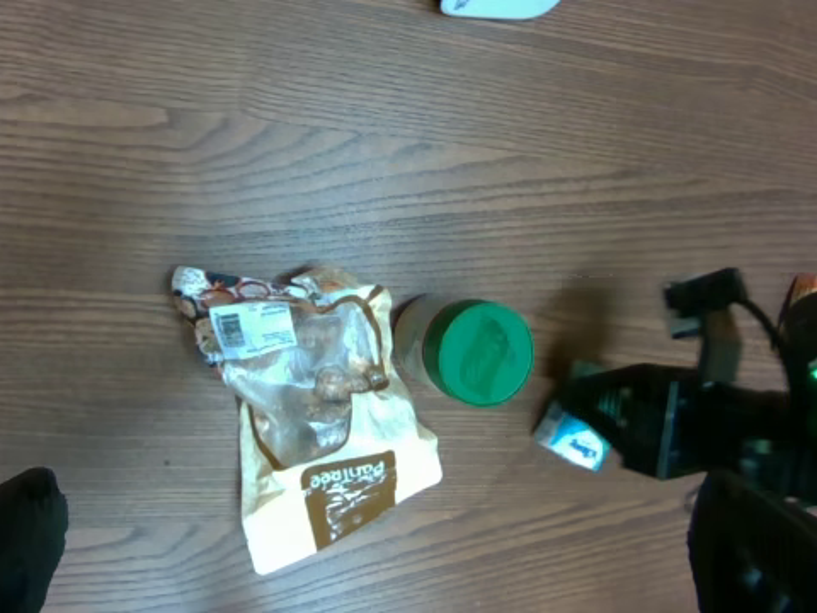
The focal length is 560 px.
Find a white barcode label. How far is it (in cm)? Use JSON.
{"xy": [254, 326], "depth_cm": 34.6}
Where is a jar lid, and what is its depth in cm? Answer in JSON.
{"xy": [477, 341], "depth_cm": 34.1}
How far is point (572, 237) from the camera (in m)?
0.445
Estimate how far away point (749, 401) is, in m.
0.319
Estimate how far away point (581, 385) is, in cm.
40.6
